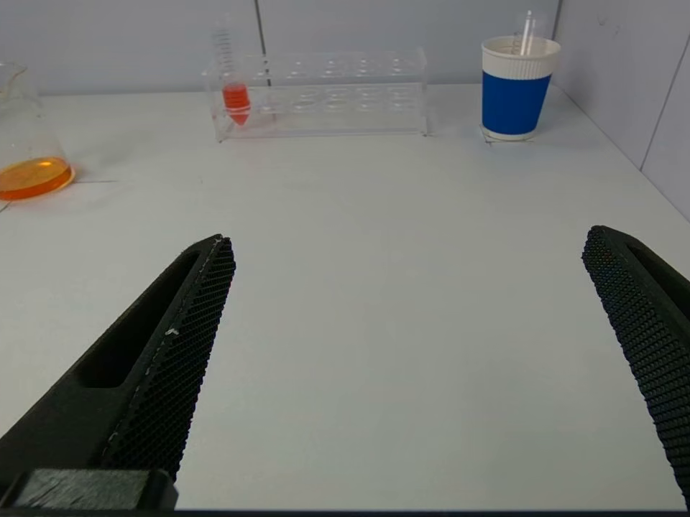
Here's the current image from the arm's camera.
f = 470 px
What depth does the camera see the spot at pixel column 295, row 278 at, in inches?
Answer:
Close to 13.2 in.
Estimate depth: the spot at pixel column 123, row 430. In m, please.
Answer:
Roughly 0.072 m from the viewpoint.
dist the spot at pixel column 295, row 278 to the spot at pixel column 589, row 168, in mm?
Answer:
308 mm or so.
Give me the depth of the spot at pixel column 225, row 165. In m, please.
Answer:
Its depth is about 0.484 m.
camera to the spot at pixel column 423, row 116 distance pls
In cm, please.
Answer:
It's 52.3 cm away.
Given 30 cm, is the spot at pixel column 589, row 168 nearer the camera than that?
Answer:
No.
